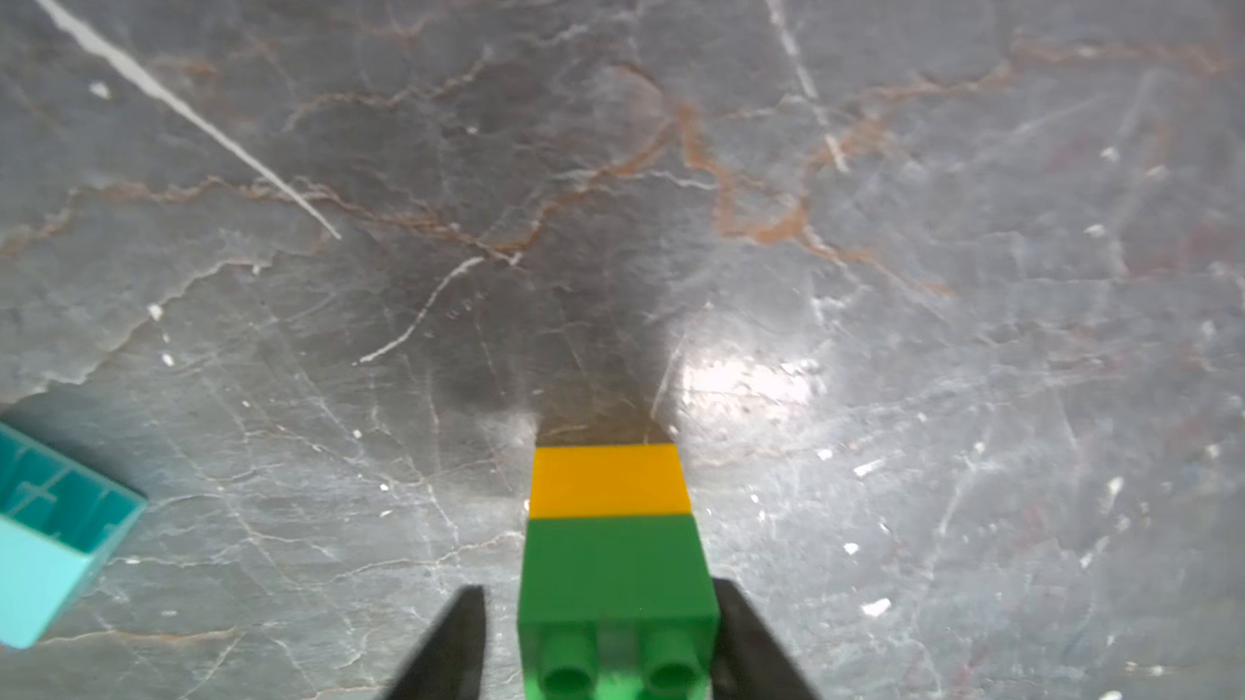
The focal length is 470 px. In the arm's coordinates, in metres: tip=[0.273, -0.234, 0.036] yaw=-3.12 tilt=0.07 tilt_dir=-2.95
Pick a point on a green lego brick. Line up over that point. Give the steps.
Green lego brick: at (618, 605)
Going straight down, the gripper lands at: (596, 615)
Offset right in the picture ~ 0.002 m
Offset up in the picture ~ 0.019 m
Picture right, in the arm's axes = (cos(yaw), sin(yaw)) = (cos(-3.12), sin(-3.12)) = (-1.000, -0.022)
Picture up, in the arm's axes = (-sin(yaw), cos(yaw)) = (0.022, -1.000)
Move = offset right * picture right + offset up * picture up = 0.002 * (-1.000, -0.022) + 0.019 * (0.022, -1.000) = (-0.002, -0.019) m
Target = tip + move = (0.273, -0.234) + (-0.002, -0.019) = (0.271, -0.253) m
Length of the move = sqrt((-0.002)**2 + (-0.019)**2) = 0.019 m
Lined up already (within 0.02 m)? 0.019 < 0.02, so yes
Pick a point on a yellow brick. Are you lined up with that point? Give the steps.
Yellow brick: at (585, 479)
Going straight down, the gripper lands at: (596, 615)
Offset right in the picture ~ -0.002 m
Offset up in the picture ~ 0.021 m
Picture right, in the arm's axes = (cos(yaw), sin(yaw)) = (cos(-3.12), sin(-3.12)) = (-1.000, -0.022)
Picture up, in the arm's axes = (-sin(yaw), cos(yaw)) = (0.022, -1.000)
Move = offset right * picture right + offset up * picture up = -0.002 * (-1.000, -0.022) + 0.021 * (0.022, -1.000) = (0.002, -0.021) m
Target = tip + move = (0.273, -0.234) + (0.002, -0.021) = (0.275, -0.255) m
Length of the move = sqrt(0.002**2 + (-0.021)**2) = 0.021 m
Lined up (within 0.02 m)? 0.021 >= 0.02, so no
